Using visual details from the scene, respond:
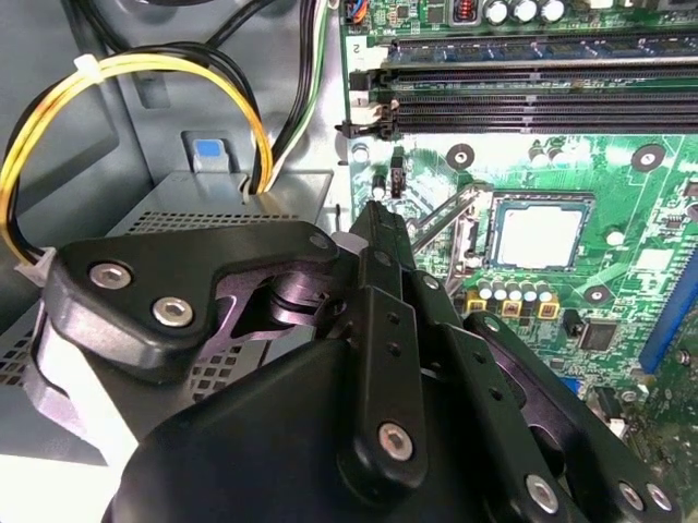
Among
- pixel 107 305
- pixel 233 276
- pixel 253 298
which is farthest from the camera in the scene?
pixel 253 298

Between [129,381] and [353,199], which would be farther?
[353,199]

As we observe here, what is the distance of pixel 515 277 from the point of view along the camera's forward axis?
8.74 inches

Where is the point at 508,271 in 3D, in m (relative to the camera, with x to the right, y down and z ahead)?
(0.082, 0.007, 0.220)

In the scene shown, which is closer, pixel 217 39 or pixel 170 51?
pixel 170 51

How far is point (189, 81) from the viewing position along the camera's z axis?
0.644 feet

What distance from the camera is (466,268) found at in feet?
0.729

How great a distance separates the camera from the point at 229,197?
7.83 inches

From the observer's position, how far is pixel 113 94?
200mm

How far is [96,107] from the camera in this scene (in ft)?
0.618

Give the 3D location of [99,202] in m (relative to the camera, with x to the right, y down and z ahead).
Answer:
(-0.112, -0.026, 0.194)

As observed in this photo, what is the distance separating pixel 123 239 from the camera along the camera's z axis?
80mm

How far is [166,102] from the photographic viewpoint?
204 millimetres

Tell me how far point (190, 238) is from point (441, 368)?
0.062 m

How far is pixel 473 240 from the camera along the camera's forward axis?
0.210 meters

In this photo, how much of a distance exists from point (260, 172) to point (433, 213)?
83 mm

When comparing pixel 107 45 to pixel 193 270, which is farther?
pixel 107 45

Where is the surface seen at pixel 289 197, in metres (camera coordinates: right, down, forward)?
(-0.026, -0.028, 0.195)

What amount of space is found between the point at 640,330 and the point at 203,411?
248 mm

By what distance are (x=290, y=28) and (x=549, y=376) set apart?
0.527 feet

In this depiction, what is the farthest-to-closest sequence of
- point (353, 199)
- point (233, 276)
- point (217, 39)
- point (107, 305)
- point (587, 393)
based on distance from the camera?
point (587, 393) > point (353, 199) > point (217, 39) > point (233, 276) > point (107, 305)

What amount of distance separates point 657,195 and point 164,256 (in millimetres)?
201

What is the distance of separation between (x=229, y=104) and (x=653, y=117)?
177 millimetres
